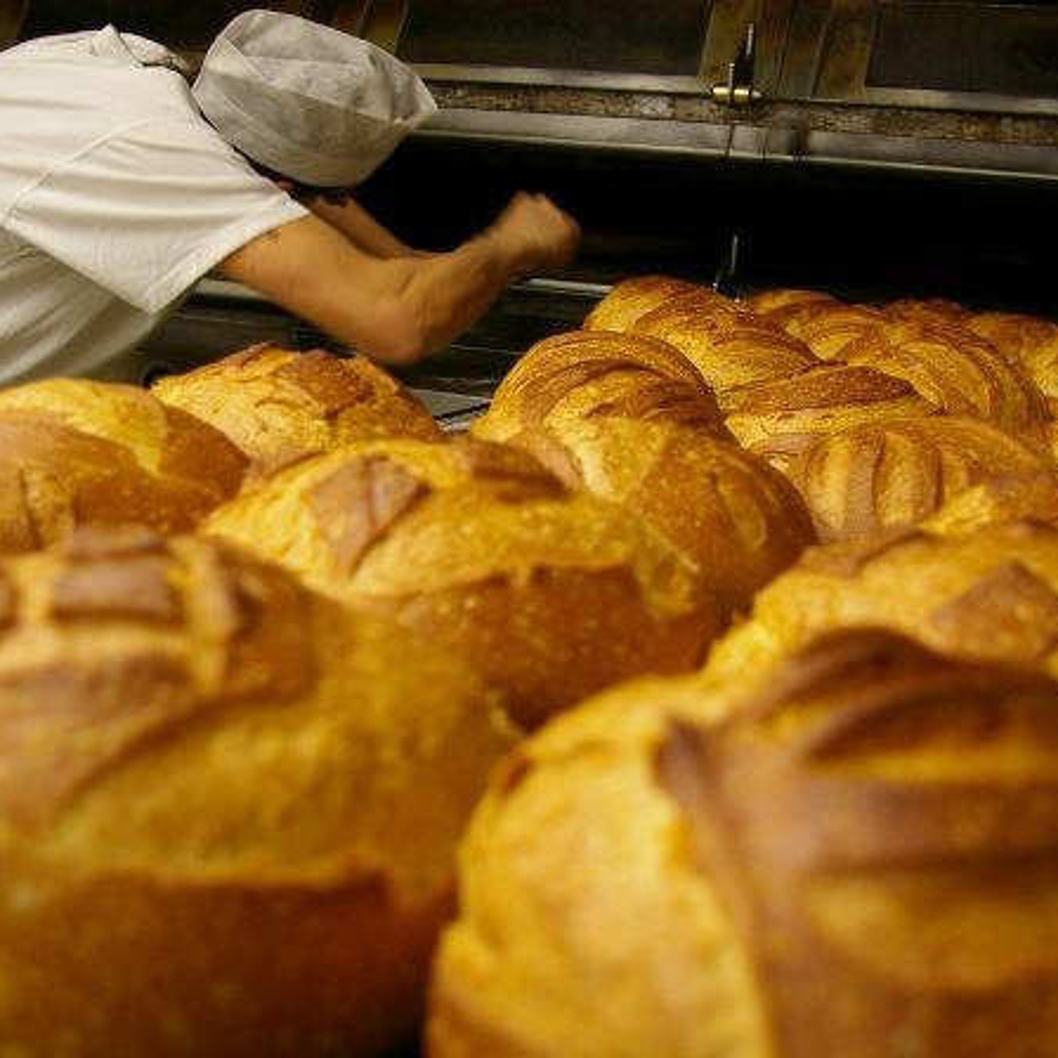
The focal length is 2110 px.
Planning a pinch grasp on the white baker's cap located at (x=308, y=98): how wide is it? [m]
0.163 m
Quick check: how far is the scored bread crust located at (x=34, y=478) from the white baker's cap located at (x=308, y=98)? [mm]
921 mm
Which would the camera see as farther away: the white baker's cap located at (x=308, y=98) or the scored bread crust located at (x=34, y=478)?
the white baker's cap
